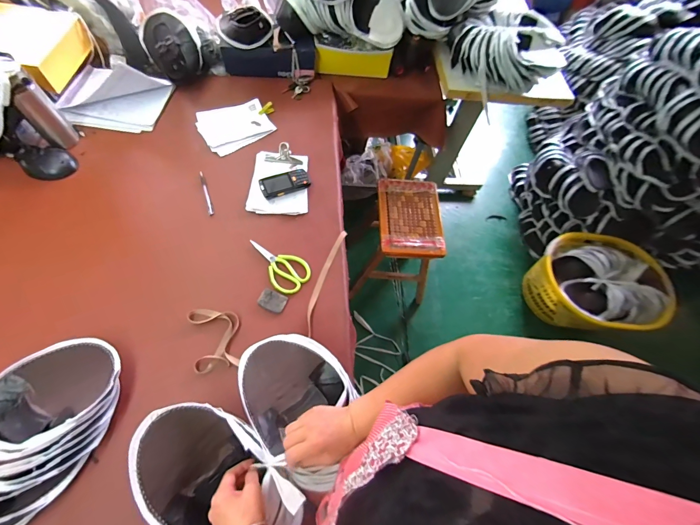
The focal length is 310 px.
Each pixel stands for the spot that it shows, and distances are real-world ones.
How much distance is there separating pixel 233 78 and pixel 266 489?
1.262 m

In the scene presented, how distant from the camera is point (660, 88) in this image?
4.633 ft

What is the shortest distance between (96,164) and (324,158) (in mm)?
688

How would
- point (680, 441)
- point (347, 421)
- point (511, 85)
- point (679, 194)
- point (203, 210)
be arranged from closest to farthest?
point (680, 441), point (347, 421), point (203, 210), point (511, 85), point (679, 194)

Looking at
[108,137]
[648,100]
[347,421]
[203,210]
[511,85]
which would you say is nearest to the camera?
[347,421]

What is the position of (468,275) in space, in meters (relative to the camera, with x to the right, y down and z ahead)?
(0.652, 0.074, 1.719)

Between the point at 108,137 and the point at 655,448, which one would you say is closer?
the point at 655,448

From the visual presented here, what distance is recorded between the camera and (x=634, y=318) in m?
1.538

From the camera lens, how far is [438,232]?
1.194 meters

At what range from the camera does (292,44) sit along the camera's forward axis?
3.558 feet

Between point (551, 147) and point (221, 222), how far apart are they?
75.07 inches

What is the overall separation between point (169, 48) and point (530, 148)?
2336 millimetres

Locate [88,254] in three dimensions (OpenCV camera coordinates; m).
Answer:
(-0.693, -0.020, 0.826)

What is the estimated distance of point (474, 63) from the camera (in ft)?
3.868

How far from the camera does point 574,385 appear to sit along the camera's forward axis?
194 millimetres

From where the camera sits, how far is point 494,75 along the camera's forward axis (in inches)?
46.20

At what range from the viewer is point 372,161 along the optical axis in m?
1.827

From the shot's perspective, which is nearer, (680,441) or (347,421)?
(680,441)

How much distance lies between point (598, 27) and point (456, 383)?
273.8 cm

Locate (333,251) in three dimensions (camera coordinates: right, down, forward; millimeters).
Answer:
(-46, -32, 870)

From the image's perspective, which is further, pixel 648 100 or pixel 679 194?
pixel 679 194

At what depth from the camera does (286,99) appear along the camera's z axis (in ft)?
3.635

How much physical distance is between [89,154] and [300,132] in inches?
25.28
